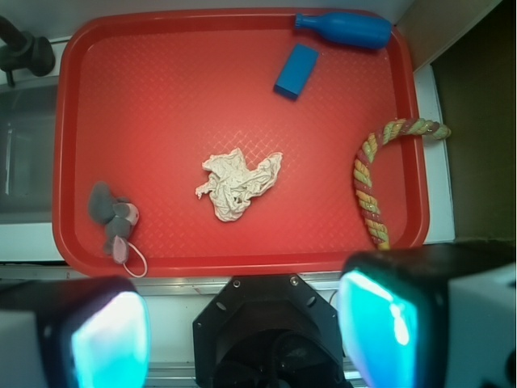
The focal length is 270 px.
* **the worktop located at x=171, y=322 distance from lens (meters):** 0.285
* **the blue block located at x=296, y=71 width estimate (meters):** 0.030
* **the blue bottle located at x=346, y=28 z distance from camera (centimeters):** 29.1
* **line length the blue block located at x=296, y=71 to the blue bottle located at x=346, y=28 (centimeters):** 7.4
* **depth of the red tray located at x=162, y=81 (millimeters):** 306
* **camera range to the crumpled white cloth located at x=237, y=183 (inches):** 10.8
